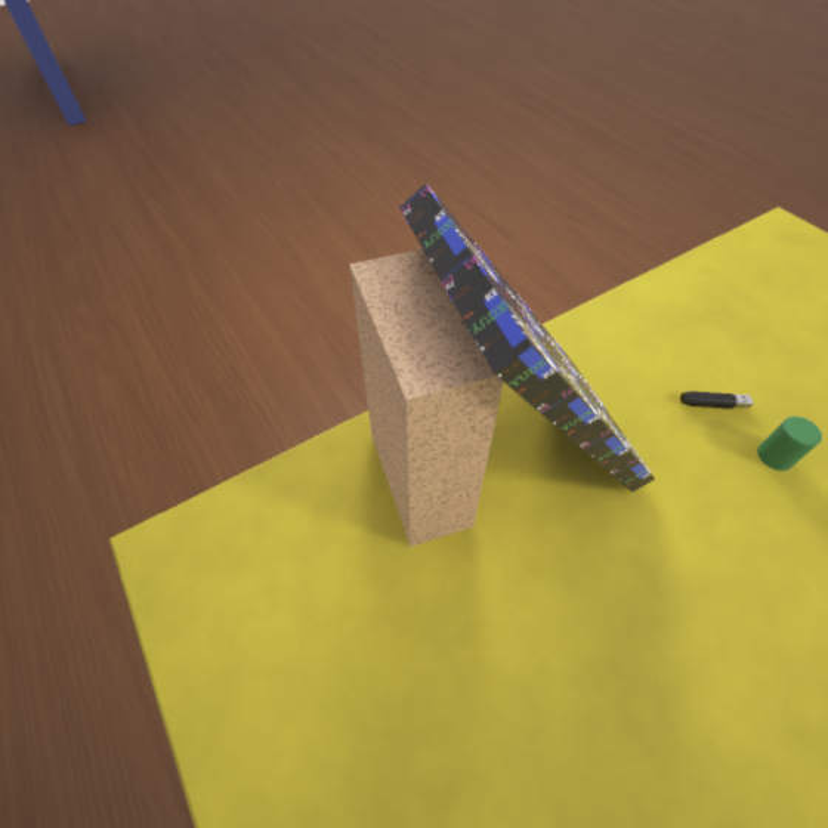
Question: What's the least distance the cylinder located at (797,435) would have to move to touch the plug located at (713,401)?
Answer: approximately 2.9 cm

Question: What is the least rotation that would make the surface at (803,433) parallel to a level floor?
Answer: approximately 1°

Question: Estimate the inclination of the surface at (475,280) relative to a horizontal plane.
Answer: approximately 36°

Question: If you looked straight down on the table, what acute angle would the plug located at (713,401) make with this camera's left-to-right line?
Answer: approximately 5°

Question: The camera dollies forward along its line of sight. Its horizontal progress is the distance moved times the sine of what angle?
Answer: approximately 36°

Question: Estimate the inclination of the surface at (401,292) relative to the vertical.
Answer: approximately 90°

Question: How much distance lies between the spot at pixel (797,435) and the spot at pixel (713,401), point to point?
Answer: approximately 5.9 cm

